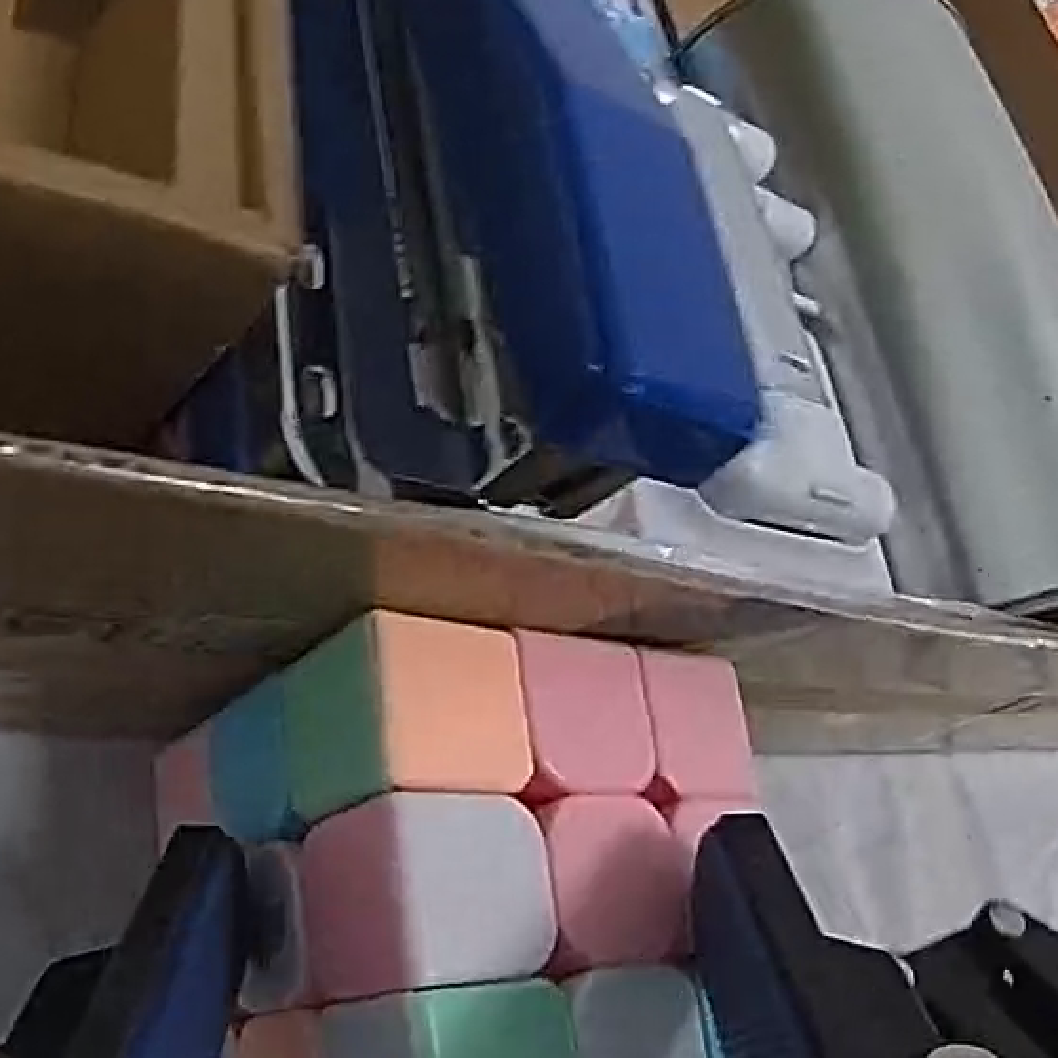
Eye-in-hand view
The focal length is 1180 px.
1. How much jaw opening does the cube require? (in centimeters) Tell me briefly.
Approximately 2.6cm.
